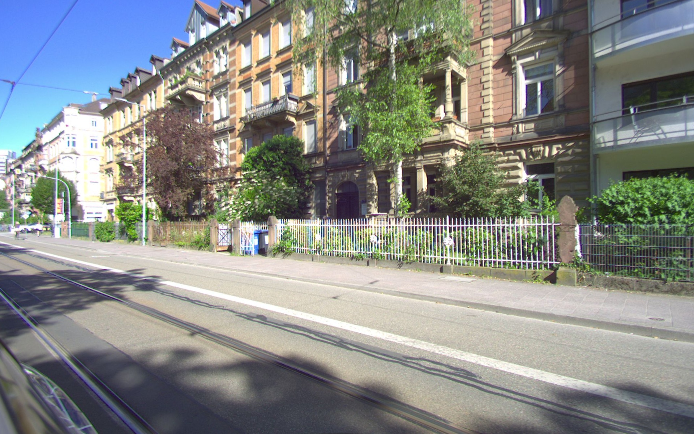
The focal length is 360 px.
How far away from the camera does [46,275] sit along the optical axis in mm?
10570

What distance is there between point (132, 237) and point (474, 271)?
74.1 ft

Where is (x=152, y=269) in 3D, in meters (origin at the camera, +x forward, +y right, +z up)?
(11.70, -6.14, -1.68)

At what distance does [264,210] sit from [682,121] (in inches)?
633

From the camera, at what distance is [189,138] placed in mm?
22251

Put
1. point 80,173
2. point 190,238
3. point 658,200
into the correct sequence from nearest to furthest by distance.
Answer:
point 658,200
point 190,238
point 80,173

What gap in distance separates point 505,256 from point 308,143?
15.5 m

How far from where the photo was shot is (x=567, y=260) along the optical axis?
7.87 m

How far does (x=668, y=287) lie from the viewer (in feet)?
22.2

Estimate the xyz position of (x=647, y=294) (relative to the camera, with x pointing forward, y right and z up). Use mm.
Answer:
(6597, 5588, -1403)

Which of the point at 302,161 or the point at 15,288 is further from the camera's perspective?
the point at 302,161

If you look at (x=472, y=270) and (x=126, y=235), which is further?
(x=126, y=235)

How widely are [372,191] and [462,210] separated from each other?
4.75 metres

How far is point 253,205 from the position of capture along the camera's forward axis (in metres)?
18.4

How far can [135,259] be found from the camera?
15.5 m

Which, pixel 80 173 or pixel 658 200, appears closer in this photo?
pixel 658 200

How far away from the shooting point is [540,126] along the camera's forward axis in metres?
13.5

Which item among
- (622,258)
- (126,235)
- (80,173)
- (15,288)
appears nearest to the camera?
(622,258)

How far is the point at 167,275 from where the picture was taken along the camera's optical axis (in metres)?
10.2

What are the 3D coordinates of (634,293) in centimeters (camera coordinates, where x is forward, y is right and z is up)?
(667, 542, -139)

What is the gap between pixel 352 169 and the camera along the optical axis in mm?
19377

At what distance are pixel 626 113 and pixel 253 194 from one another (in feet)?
50.1

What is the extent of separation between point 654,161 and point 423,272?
8.32 metres
